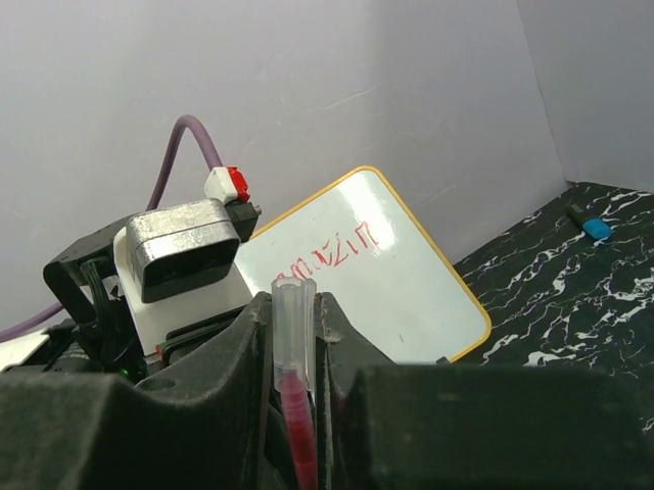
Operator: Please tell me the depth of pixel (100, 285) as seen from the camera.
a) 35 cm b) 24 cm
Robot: b
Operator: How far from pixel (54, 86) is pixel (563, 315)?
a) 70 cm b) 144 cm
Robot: a
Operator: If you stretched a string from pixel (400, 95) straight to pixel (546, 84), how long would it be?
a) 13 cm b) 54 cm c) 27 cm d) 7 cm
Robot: c
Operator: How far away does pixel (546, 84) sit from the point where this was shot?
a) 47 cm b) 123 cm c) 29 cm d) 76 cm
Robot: d
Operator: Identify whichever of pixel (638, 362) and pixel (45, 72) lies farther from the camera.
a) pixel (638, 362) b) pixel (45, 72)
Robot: b
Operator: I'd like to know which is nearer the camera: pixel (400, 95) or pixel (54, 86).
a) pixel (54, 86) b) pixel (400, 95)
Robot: a
